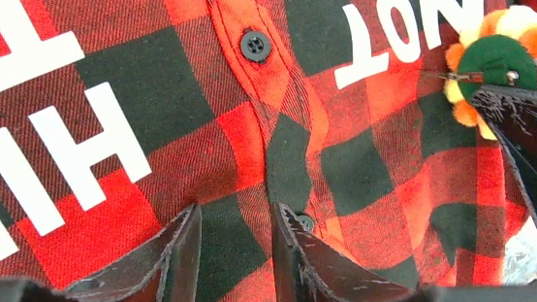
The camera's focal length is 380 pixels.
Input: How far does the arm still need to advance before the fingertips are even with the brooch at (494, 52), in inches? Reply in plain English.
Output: Measured along the approach axis, the fingertips are short of the brooch at (494, 52) by 3.1 in.
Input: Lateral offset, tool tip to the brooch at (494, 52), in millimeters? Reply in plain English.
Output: To line the gripper up with the brooch at (494, 52), it needs to move 126 mm right.
